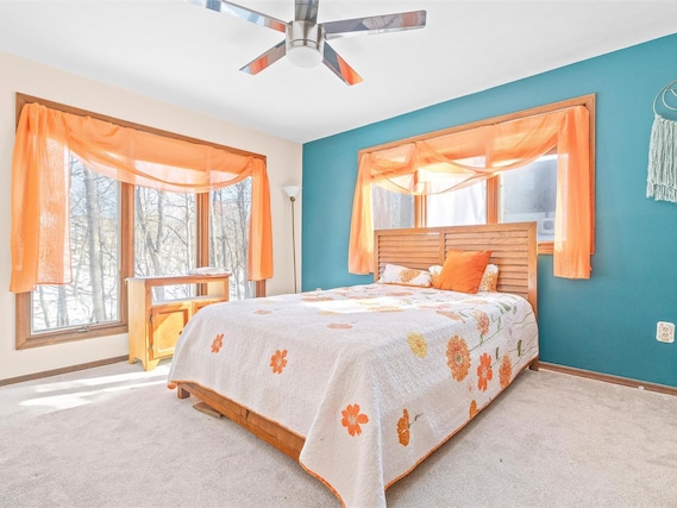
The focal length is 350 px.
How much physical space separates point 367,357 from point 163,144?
10.1 feet

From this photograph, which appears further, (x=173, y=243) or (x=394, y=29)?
(x=173, y=243)

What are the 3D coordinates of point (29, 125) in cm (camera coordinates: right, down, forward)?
(-230, -96, 264)

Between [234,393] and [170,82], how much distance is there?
105 inches

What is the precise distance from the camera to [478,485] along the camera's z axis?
1.43 m

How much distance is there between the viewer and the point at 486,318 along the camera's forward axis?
2082mm

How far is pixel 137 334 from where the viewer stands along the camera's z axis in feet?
9.81

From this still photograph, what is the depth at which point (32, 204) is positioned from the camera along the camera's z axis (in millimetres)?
2622

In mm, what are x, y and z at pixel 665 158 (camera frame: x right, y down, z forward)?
(2153, -627, 2291)

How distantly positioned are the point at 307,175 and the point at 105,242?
2.52m

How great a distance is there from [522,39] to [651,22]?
2.43 feet

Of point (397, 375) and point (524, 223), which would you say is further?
point (524, 223)

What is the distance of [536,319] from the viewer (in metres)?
2.73

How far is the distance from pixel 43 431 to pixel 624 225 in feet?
12.6

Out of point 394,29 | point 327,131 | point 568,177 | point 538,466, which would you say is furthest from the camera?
point 327,131

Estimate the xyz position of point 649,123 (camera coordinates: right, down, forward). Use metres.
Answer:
(2.15, -0.91, 2.41)

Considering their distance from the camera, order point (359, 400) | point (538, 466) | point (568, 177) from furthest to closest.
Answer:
point (568, 177) > point (538, 466) > point (359, 400)

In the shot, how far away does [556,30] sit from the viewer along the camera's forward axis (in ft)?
7.56

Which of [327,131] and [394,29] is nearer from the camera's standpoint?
[394,29]

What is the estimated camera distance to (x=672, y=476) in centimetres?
147

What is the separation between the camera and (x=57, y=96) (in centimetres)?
282

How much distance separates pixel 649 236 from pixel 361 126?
2.93 metres

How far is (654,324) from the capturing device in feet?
7.88
